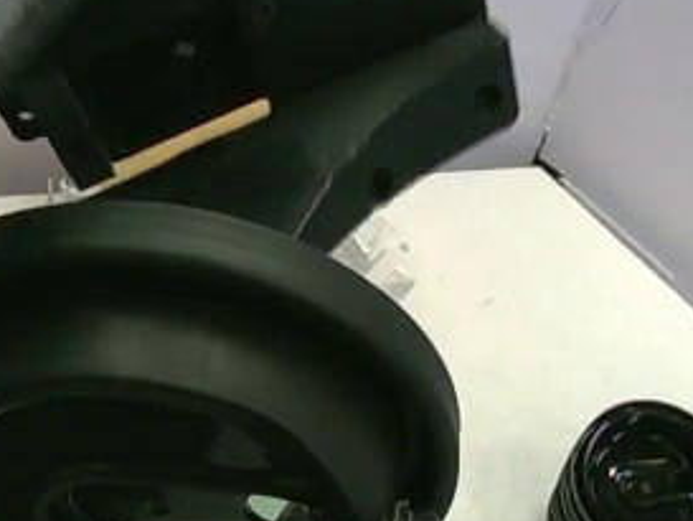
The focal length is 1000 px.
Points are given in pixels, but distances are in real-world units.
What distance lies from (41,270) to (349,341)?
0.132ft

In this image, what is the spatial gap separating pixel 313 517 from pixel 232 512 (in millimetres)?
21

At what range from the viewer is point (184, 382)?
122 mm

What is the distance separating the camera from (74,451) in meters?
0.135

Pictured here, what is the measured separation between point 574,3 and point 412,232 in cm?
28.7

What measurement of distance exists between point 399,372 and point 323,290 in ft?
0.050

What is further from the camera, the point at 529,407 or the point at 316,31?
the point at 529,407

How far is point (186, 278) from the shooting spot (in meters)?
0.127

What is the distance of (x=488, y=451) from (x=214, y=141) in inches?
18.82

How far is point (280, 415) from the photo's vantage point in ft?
0.409

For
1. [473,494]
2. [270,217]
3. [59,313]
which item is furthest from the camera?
[473,494]

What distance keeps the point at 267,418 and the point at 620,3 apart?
2.876 feet

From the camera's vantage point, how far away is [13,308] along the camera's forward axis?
0.130 meters

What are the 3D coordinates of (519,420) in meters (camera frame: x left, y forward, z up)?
(-0.117, 0.666, -0.108)

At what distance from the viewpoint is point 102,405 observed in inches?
5.10

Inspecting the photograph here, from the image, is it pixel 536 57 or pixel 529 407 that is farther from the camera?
pixel 536 57

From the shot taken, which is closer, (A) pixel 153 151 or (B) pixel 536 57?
(A) pixel 153 151

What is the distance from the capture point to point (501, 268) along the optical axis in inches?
32.59

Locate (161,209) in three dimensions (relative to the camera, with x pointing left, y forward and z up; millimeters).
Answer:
(24, 131, 6)

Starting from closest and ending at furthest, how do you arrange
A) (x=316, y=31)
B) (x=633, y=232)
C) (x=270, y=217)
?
(x=270, y=217)
(x=316, y=31)
(x=633, y=232)

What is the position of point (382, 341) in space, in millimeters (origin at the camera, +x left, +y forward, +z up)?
(-5, 133, -11)

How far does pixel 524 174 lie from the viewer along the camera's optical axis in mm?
981

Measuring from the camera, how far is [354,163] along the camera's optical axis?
192 millimetres
